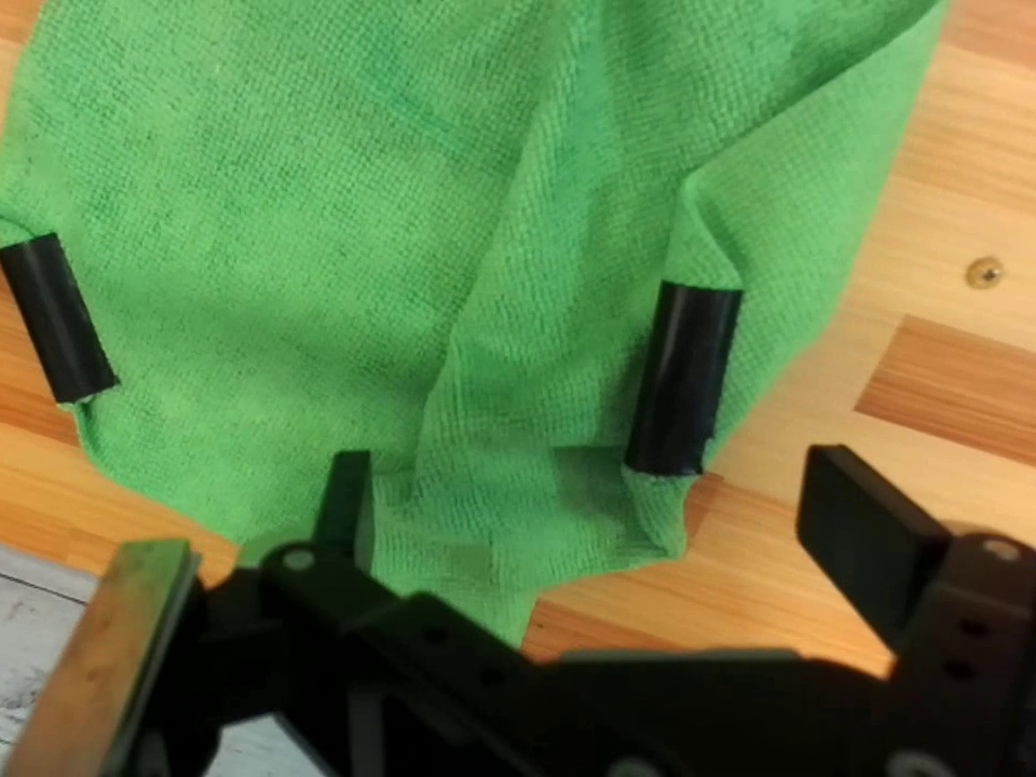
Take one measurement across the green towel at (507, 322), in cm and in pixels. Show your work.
True span ~ 21.7 cm
Opposite edges: (26, 322), (827, 322)
Span in the image = 827 - 26 = 801 px
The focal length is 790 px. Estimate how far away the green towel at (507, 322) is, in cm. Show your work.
Distance from the camera = focal length * true span / span in the image = 790 * 21.7 / 801 = 21.4 cm
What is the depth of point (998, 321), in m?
0.199
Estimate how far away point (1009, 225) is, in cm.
19.1
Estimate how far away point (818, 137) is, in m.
0.174
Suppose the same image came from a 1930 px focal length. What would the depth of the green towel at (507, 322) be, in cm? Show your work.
Distance from the camera = focal length * true span / span in the image = 1930 * 21.7 / 801 = 52.3 cm
